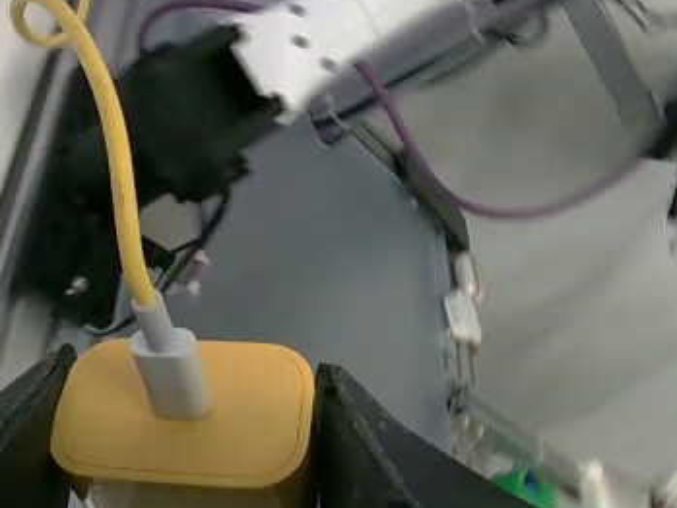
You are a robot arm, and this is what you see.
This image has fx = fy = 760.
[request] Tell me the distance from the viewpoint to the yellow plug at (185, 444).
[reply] 11.3 centimetres
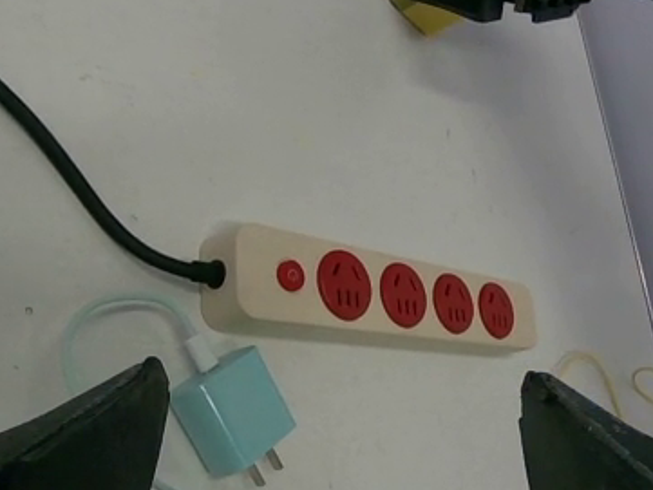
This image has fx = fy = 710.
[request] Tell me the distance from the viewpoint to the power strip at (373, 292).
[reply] 37.5 centimetres
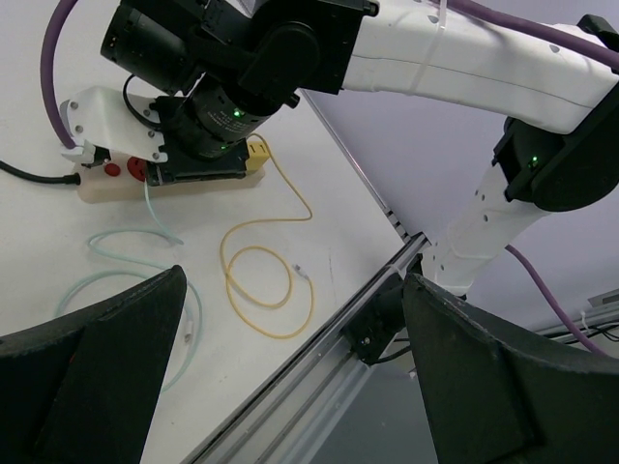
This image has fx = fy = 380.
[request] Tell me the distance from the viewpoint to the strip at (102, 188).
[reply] 39.1 centimetres
